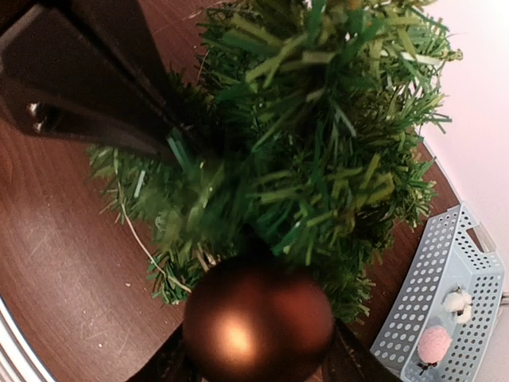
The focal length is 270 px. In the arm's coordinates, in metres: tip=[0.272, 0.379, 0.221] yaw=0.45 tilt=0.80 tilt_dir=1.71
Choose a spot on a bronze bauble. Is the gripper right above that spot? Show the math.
Bronze bauble: pixel (258, 320)
Spot straight below the gripper: (262, 333)
Offset right in the image ≈ -0.010 m
Offset up in the image ≈ 0.009 m
Image right, in the arm's axes = (cos(yaw), sin(yaw)) = (cos(0.45), sin(0.45)) = (0.900, 0.435)
Image up, in the arm's axes = (-sin(yaw), cos(yaw)) = (-0.435, 0.900)
Move = offset right × image right + offset up × image up = -0.010 × (0.900, 0.435) + 0.009 × (-0.435, 0.900) = (-0.013, 0.004) m
New position = tip + move = (0.272, 0.379) + (-0.013, 0.004) = (0.259, 0.383) m
Length of the move = √((-0.013)² + 0.004²) = 0.014 m
Lined up (within 0.02 m)? 0.014 < 0.02, so yes
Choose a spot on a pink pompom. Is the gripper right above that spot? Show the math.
Pink pompom: pixel (435, 341)
Spot straight below the gripper: (262, 333)
Offset right in the image ≈ 0.336 m
Offset up in the image ≈ -0.105 m
Image right, in the arm's axes = (cos(yaw), sin(yaw)) = (cos(0.45), sin(0.45)) = (0.900, 0.435)
Image up, in the arm's axes = (-sin(yaw), cos(yaw)) = (-0.435, 0.900)
Move = offset right × image right + offset up × image up = 0.336 × (0.900, 0.435) + (-0.105) × (-0.435, 0.900) = (0.348, 0.052) m
New position = tip + move = (0.272, 0.379) + (0.348, 0.052) = (0.620, 0.431) m
Length of the move = √(0.348² + 0.052²) = 0.352 m
Lined up (within 0.02 m)? 0.352 ≥ 0.02, so no
